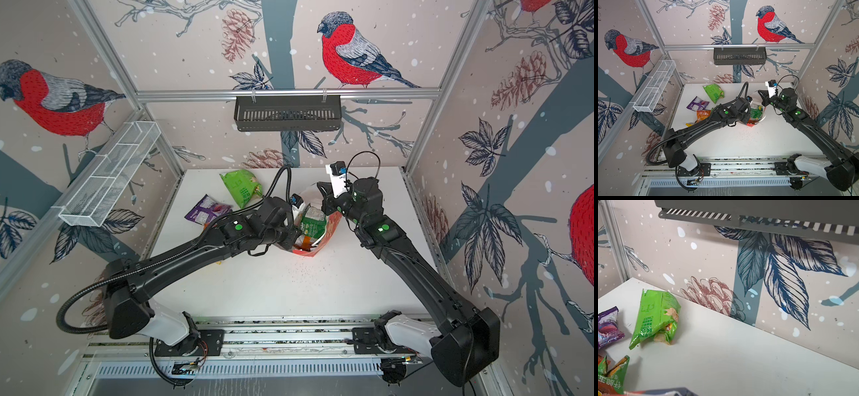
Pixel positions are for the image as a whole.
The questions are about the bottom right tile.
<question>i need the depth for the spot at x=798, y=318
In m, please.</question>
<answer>Looks like 0.567 m.</answer>
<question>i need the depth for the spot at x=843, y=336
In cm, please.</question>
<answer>Somewhere near 54.1 cm.</answer>
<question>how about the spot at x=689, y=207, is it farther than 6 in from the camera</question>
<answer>yes</answer>
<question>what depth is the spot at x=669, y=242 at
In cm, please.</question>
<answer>Somewhere near 62.8 cm.</answer>
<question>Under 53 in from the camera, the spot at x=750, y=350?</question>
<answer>yes</answer>
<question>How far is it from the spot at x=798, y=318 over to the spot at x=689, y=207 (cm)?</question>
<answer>About 40.4 cm apart.</answer>
